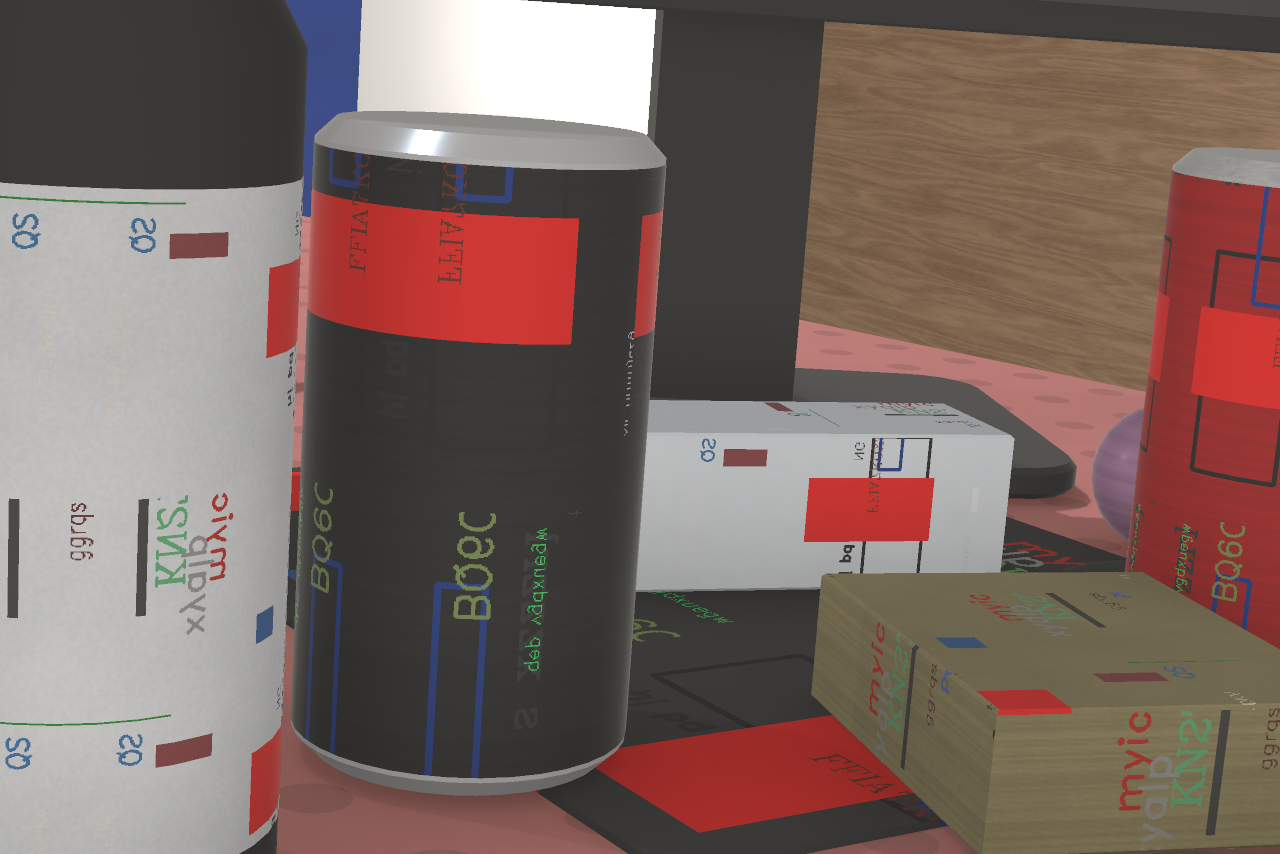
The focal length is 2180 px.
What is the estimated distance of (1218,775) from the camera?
0.400 meters

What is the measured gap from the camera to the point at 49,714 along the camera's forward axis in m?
0.314

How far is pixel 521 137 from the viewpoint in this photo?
1.252 feet

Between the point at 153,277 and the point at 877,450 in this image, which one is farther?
the point at 877,450

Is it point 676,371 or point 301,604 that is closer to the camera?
point 301,604

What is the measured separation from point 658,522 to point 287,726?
136 millimetres

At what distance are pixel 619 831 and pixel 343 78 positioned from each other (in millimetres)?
1499

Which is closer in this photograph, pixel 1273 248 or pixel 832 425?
pixel 1273 248

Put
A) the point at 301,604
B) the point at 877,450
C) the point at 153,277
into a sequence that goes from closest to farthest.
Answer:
1. the point at 153,277
2. the point at 301,604
3. the point at 877,450

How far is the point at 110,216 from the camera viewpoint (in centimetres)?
30.1

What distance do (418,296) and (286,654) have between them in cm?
13.2

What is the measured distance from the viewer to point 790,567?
0.560 m

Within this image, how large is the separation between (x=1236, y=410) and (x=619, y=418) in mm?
151

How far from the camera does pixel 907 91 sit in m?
5.082

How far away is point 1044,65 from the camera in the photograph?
4605 mm

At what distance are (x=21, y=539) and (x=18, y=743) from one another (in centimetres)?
3.0

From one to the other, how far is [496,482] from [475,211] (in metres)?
0.049

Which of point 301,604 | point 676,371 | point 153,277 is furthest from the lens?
point 676,371

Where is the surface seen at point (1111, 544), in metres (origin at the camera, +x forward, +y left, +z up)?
(0.643, -0.139, -0.035)

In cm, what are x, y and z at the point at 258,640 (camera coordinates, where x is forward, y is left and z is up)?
(33.4, 5.9, -3.3)

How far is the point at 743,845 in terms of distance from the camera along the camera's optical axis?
0.391m

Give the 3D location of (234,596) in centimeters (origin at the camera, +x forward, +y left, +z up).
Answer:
(32.7, 6.1, -2.5)

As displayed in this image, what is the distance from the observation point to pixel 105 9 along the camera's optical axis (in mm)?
298
